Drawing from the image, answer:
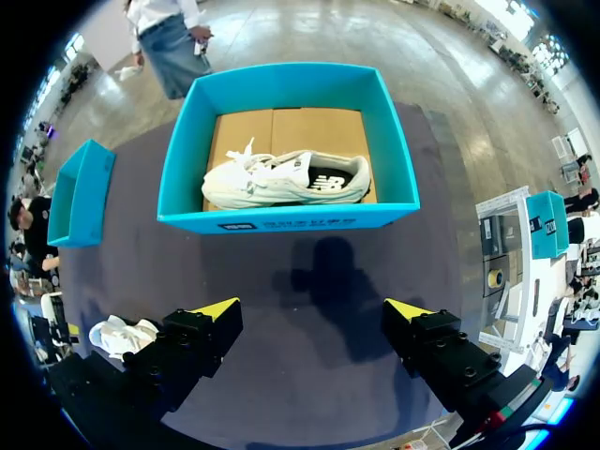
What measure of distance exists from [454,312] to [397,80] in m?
2.070

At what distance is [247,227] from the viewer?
12.08 inches

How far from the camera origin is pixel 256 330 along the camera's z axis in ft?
1.096

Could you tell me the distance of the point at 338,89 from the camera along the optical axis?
1.118 feet

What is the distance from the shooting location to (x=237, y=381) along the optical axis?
1.023 feet

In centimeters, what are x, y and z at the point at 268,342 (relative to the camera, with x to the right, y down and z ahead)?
(-8.6, 21.7, 33.2)

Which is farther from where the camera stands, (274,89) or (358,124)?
(358,124)

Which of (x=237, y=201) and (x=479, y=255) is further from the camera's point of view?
(x=479, y=255)

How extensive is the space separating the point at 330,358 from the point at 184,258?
0.361 m

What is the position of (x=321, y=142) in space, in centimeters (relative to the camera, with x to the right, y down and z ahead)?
(1.7, -18.6, 39.0)

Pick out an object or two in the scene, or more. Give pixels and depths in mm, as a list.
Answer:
- boxed shoe (286,180): 257 mm

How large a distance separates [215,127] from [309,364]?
564 millimetres

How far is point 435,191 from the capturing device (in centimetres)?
39.6

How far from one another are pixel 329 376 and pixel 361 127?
550 mm

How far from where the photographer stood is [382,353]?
339 millimetres

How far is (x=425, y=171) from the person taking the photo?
402 millimetres

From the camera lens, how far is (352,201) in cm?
29.7

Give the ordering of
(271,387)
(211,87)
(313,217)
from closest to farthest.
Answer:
(313,217)
(211,87)
(271,387)
